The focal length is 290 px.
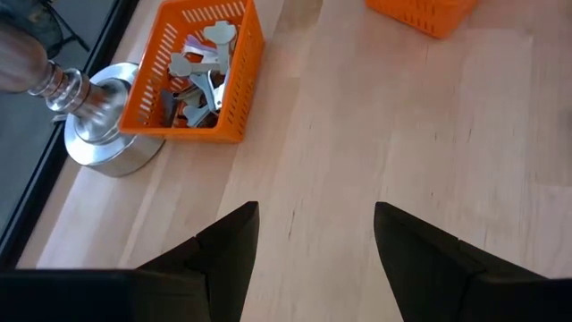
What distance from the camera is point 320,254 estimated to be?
234 millimetres

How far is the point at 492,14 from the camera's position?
253mm

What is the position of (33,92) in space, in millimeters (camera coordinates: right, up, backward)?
(-227, 63, -254)

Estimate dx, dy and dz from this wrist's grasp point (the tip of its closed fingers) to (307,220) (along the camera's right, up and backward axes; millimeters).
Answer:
(5, -29, -137)

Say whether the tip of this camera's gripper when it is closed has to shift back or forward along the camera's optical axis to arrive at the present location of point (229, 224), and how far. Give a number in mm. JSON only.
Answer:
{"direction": "back", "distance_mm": 27}

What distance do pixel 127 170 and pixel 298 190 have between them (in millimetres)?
196

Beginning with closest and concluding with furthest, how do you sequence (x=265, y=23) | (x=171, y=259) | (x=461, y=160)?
(x=171, y=259) < (x=461, y=160) < (x=265, y=23)

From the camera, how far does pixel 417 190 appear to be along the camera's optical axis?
227 millimetres

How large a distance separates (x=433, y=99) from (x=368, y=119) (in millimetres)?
55

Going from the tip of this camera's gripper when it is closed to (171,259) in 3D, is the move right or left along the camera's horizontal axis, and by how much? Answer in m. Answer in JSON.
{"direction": "left", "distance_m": 0.036}

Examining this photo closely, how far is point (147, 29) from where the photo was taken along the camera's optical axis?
1.319 ft

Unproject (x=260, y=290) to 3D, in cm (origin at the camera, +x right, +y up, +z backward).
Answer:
(-2.3, -10.5, -24.0)

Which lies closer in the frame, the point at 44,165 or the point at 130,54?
the point at 44,165

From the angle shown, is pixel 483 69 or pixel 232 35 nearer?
pixel 483 69

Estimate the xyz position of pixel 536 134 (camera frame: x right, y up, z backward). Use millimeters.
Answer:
(185, 22, -213)

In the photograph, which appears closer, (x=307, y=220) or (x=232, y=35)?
(x=307, y=220)

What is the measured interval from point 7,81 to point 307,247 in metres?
0.28

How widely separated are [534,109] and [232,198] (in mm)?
259

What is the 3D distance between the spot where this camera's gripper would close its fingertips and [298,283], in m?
0.14

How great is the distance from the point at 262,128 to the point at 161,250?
0.16 metres

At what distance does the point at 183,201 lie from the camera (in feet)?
0.96

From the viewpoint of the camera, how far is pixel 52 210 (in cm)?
34.7

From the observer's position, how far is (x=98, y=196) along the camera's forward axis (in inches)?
13.02

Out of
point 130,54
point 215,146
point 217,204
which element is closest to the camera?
point 217,204

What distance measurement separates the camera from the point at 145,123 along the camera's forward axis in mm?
289

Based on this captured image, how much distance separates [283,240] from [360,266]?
0.07 m

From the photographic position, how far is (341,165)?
0.25 meters
